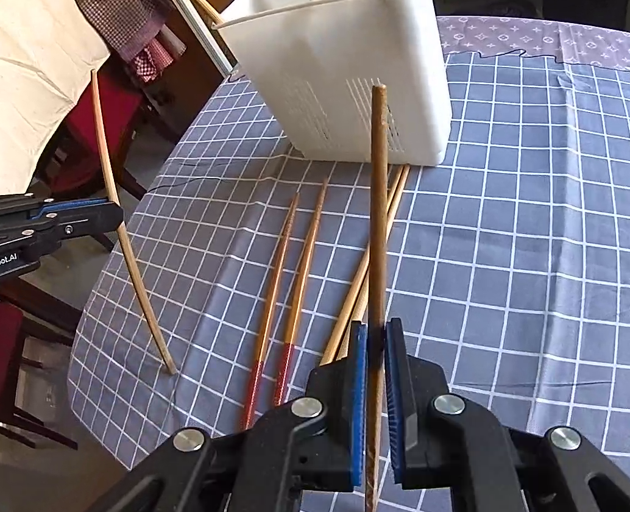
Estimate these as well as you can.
the cloth seen at [332, 266] camera depth: 0.281 metres
point [184, 37] camera depth: 1.143 metres
point [245, 375] camera depth: 0.268 metres
point [342, 242] camera depth: 0.286 metres
